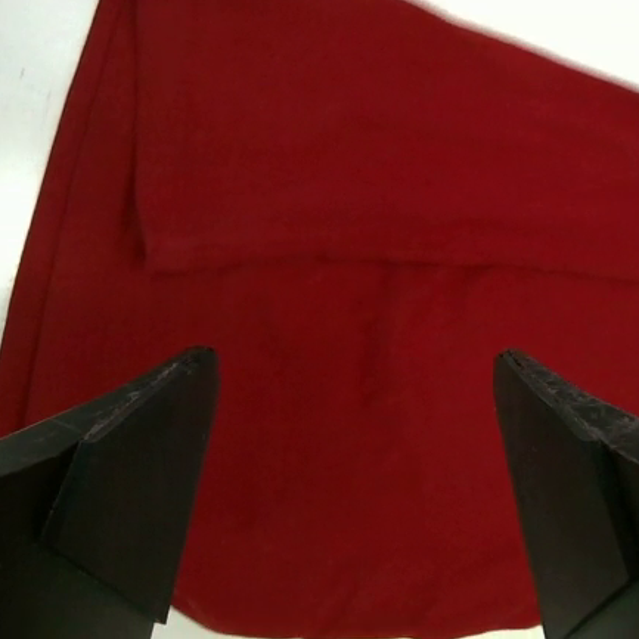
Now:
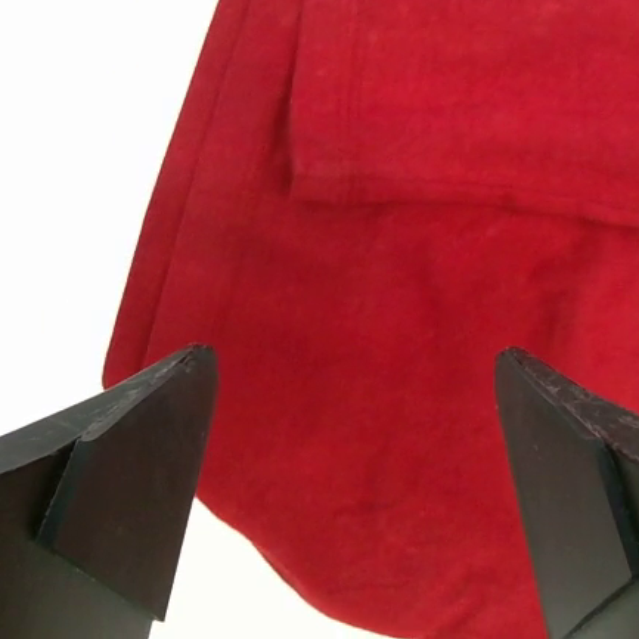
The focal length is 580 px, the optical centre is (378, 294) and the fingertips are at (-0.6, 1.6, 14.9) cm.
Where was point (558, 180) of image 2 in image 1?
[360, 234]
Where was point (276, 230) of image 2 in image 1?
[132, 301]
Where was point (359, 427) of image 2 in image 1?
[228, 456]
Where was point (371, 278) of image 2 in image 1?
[219, 330]
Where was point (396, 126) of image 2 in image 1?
[227, 204]
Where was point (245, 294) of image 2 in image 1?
[111, 356]
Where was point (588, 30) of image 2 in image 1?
[363, 121]
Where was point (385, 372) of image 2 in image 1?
[243, 408]
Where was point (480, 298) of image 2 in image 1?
[312, 335]
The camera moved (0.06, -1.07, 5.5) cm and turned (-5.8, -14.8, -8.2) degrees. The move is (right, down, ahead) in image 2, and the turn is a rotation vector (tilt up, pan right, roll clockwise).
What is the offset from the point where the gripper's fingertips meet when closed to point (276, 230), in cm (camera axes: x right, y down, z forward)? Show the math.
Match in image 1: (132, 301)
Lens distortion: small, but the point shifts too little to triangulate reliably
Depth by eye ≈ 21.3 cm
Right of the camera = (x − centre x) × depth / focal length = (276 − 378) × 21.3 / 580 = -3.7 cm
Down from the camera = (y − centre y) × depth / focal length = (230 − 294) × 21.3 / 580 = -2.4 cm
From the fingertips = (right, down, depth) − fingertips = (-3.7, -2.4, 21.3) − (-0.6, 1.6, 14.9) = (-3.1, -4.0, 6.4) cm
Between the fingers? no
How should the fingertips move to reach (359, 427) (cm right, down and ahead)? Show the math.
Match in image 1: (228, 456)
Lens distortion: small
With the camera's turn undone = (228, 456) rotated by (5.8, 14.8, 8.2) degrees = (366, 378)
Parallax in y = 378 − 427 = -49 px
Pixels from centre = 378 − 294 = 84 px
Depth = (focal length × move down − pixels from centre × move ahead) / parallax = (580 × (-1.07) − 84 × 5.5) / (-49) = (-620.6 − 462) / (-49) = -1082.6 / (-49) = 22.1 cm
Right of the camera = (x − centre x) × depth / focal length = (359 − 378) × 22.1 / 580 = -0.7 cm
Down from the camera = (y − centre y) × depth / focal length = (427 − 294) × 22.1 / 580 = 5.1 cm
From the fingertips = (right, down, depth) − fingertips = (-0.7, 5.1, 22.1) − (-0.6, 1.6, 14.9) = (-0.1, 3.5, 7.2) cm
Between the fingers? no
